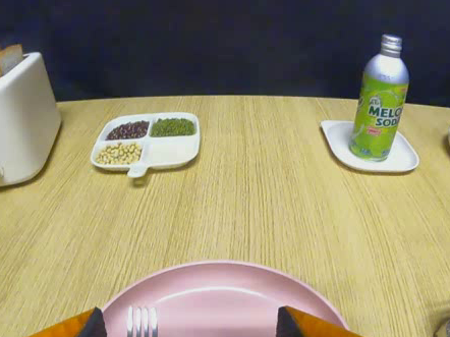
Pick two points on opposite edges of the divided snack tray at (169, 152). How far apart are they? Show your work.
True span ≈ 15.7 cm
Edges: (92, 149), (199, 141)
Span in the image = √((199 - 92)² + (149 - 141)²) = 107 px
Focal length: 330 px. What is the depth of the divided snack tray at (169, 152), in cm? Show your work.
Distance = focal length · true span / span in the image = 330 · 15.7 / 107 = 48.4 cm
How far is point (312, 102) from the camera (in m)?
0.607
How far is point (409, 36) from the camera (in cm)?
52.2
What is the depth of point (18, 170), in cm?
40.4
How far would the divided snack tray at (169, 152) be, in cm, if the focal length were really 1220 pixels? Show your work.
Distance = focal length · true span / span in the image = 1220 · 15.7 / 107 = 179.0 cm
